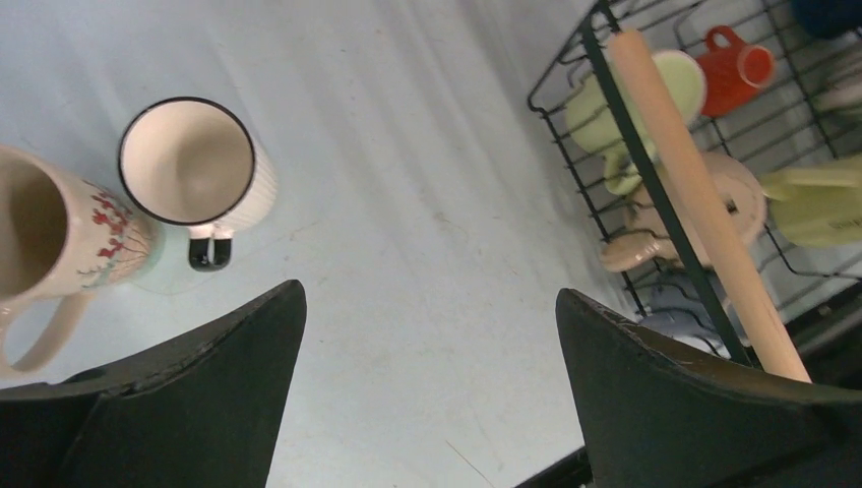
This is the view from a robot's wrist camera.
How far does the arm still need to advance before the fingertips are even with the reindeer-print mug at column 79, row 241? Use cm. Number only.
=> 8
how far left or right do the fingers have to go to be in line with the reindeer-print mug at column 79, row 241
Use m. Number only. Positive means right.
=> -0.20
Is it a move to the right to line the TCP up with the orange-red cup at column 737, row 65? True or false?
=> true
